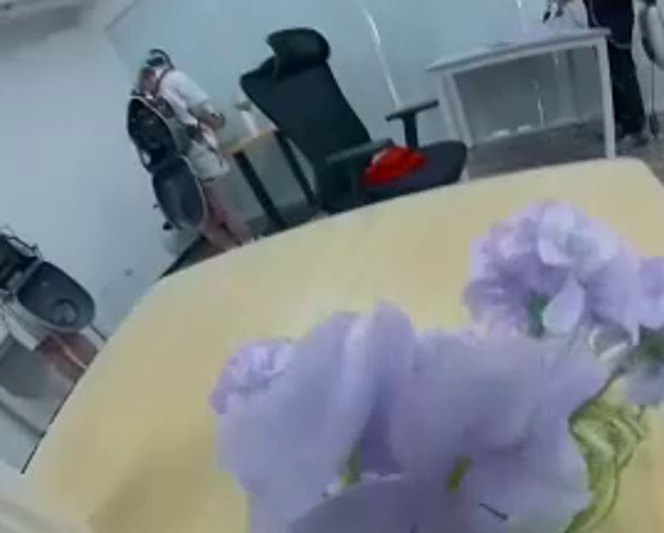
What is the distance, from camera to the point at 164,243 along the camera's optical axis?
397.0 centimetres

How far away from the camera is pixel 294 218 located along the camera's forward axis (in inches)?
134.90

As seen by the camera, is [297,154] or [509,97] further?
[297,154]

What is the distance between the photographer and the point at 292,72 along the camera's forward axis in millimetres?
1525

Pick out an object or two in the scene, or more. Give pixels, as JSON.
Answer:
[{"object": "purple flowers", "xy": [455, 410]}]

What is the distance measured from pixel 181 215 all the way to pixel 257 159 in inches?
59.91

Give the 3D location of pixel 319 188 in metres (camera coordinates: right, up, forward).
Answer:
(-0.053, 0.313, 1.573)

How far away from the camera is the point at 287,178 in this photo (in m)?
3.776

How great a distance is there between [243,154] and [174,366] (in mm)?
2889

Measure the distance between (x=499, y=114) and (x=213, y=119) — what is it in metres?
2.142

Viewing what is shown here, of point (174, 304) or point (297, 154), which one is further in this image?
point (297, 154)

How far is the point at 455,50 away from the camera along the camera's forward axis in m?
2.862

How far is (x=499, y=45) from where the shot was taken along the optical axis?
6.642ft

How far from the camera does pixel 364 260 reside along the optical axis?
0.325 m

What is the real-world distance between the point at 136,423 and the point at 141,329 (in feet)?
0.615

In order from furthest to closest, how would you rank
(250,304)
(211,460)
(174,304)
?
(174,304)
(250,304)
(211,460)

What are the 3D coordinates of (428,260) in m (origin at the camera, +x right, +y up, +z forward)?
(0.072, 0.006, 0.282)

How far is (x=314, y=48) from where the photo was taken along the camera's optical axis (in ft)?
5.112
